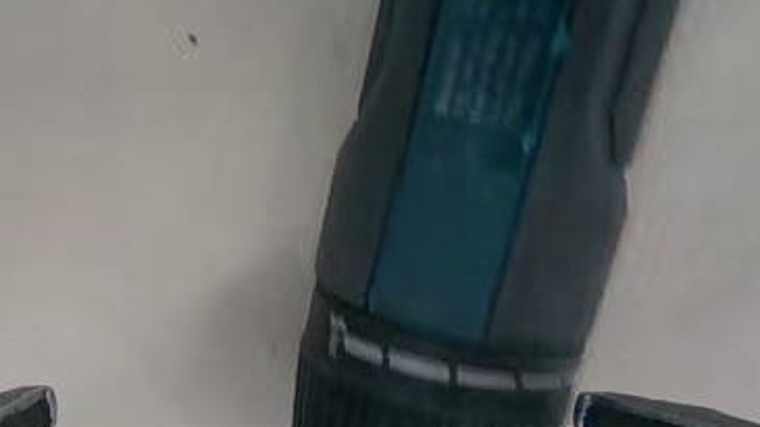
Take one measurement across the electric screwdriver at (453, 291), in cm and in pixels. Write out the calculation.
True span ≈ 3.7 cm
Endpoints: (318, 256), (590, 328)
Span in pixels = sqrt((590 - 318)^2 + (328 - 256)^2) = 281 px
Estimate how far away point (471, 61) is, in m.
0.095
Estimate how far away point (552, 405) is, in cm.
10.7
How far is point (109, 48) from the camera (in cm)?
12.8
